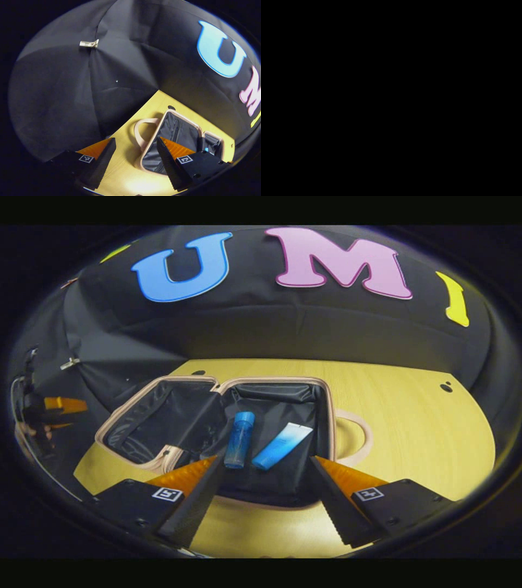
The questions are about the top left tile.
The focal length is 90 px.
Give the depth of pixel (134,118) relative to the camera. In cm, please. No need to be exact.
It's about 35 centimetres away.
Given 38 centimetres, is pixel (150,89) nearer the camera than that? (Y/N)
N
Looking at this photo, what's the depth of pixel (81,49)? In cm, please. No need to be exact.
Looks like 26 centimetres.
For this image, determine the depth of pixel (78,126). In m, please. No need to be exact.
The camera is 0.45 metres from pixel (78,126).
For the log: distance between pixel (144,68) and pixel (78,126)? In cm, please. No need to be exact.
I'd say 57 centimetres.
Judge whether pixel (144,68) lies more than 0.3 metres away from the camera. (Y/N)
Y
